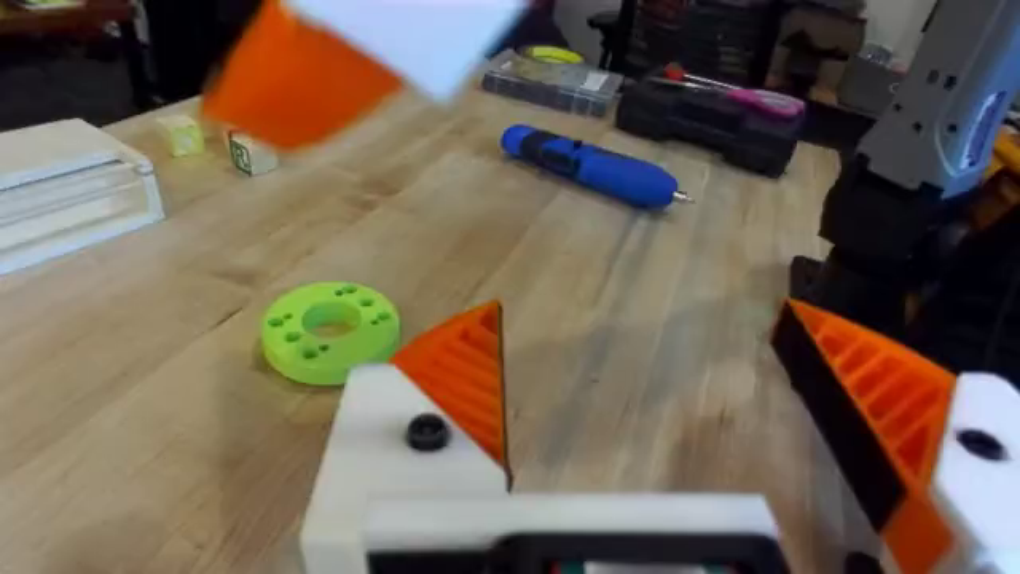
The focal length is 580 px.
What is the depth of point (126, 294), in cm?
40.9
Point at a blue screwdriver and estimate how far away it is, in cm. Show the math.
Location: (625, 177)
Edge pixels: (502, 137), (691, 200)
Apparent size = sqrt((691 - 502)**2 + (200 - 137)**2) = 199 px
Real size ~ 22.3 cm
Depth = focal length * real size / apparent size = 580 * 22.3 / 199 = 65.0 cm
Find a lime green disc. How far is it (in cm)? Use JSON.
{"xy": [330, 324], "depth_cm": 40.5}
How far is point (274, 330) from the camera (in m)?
0.37
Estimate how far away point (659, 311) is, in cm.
47.9
